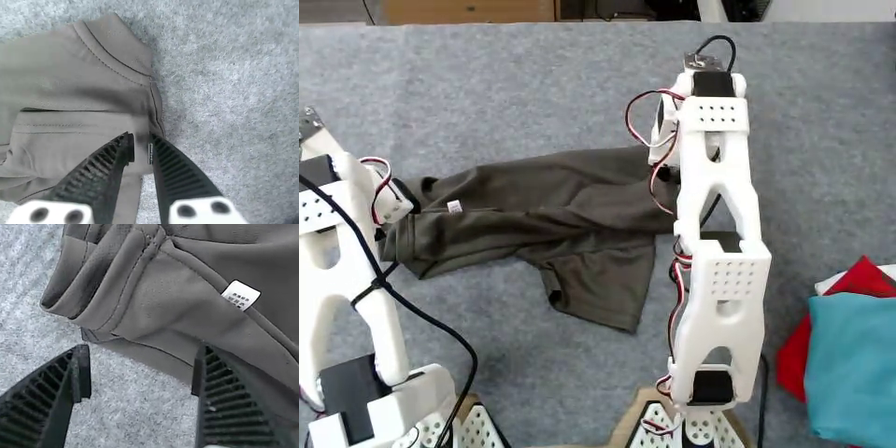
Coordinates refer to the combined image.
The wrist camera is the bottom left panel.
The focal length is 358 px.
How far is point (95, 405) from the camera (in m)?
0.23
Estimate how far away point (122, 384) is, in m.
0.22
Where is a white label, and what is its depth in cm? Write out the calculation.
Position in the image: (240, 296)
Opposite edges: (233, 304), (247, 285)
Size in pixels = √((247 − 233)² + (304 − 285)²) = 24 px
Physical size ≈ 1.1 cm
Distance = focal length × physical size ÷ size in pixels = 358 × 1.1 ÷ 24 = 16.4 cm
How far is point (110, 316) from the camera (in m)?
0.17
